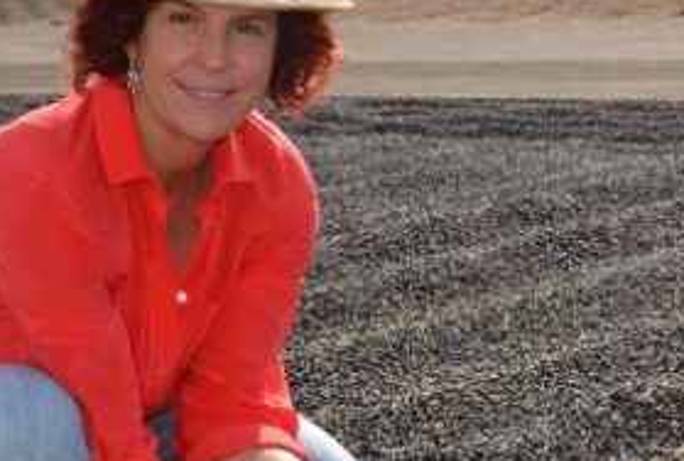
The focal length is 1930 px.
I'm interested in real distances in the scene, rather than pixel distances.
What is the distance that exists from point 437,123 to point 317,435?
7930mm

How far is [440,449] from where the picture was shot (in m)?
4.91

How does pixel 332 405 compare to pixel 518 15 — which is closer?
pixel 332 405

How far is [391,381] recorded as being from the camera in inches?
222

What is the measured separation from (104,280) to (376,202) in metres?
5.53

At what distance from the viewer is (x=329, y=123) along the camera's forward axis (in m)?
11.4

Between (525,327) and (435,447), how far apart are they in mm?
1318

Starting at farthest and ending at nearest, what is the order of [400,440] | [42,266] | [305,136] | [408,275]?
[305,136], [408,275], [400,440], [42,266]

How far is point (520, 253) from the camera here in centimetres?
732

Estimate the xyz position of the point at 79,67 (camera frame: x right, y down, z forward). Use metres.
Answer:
(-0.43, -0.27, 3.20)

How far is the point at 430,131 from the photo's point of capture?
11022mm

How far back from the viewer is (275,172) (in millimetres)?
3245

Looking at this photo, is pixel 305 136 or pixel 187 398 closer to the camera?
pixel 187 398

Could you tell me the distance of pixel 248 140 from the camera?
3254 millimetres

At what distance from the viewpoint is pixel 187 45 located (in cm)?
306

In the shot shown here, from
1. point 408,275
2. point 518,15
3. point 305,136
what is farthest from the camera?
point 518,15

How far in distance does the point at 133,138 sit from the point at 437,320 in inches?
135

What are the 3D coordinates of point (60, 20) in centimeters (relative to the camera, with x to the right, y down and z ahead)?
(-321, -239, 2217)

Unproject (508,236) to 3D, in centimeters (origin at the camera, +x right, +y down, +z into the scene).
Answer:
(66, 2, 765)

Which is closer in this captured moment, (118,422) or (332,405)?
(118,422)

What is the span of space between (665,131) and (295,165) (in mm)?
7440

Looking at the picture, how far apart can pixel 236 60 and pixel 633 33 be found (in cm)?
1511

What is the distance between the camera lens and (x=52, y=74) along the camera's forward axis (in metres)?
15.3
